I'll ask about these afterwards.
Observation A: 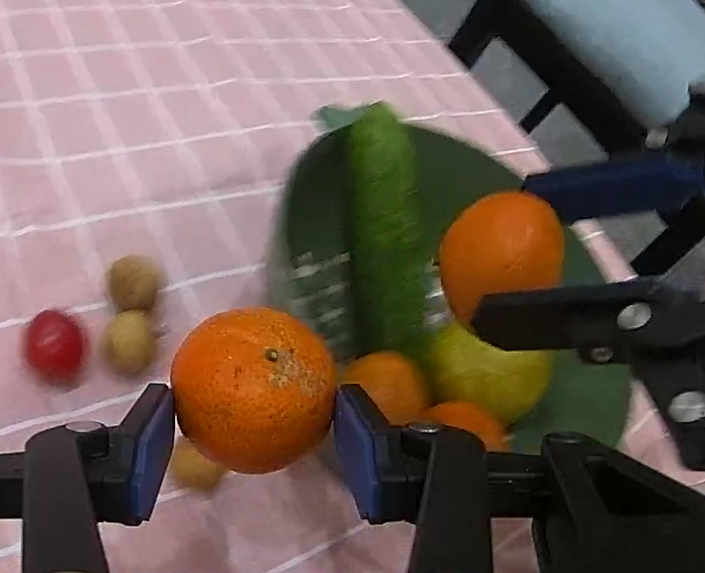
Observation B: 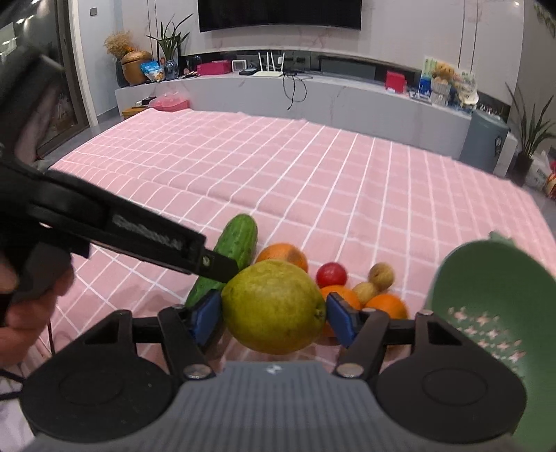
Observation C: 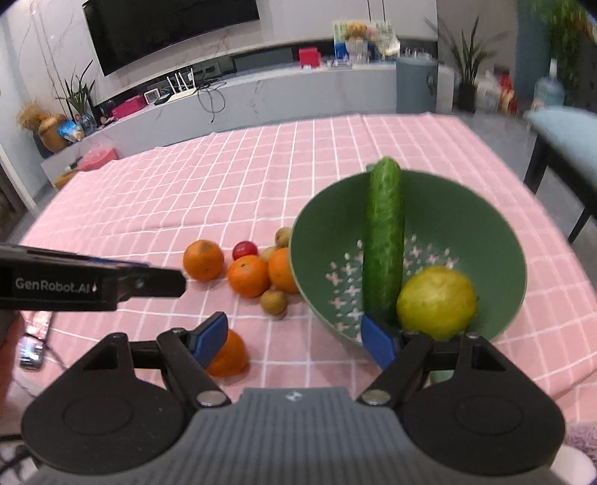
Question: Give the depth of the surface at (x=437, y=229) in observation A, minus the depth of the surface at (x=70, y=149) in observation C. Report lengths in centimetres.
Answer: -125.4

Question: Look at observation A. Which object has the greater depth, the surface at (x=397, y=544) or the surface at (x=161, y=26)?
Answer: surface at (x=161, y=26)

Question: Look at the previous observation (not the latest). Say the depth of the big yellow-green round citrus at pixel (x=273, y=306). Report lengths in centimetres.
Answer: 11.5

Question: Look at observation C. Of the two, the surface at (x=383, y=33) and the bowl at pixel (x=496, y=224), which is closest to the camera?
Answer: bowl at pixel (x=496, y=224)

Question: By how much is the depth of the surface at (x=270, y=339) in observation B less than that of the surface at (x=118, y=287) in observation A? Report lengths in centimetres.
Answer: 15.7

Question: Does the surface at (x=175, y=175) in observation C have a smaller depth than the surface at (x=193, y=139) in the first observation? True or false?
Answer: false

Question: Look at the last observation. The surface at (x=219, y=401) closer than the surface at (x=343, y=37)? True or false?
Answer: true

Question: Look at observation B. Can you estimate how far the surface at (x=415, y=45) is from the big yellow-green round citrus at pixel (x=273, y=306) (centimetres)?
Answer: 189.0

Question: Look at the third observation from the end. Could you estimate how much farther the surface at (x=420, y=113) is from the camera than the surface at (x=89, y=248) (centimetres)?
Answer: 20.0

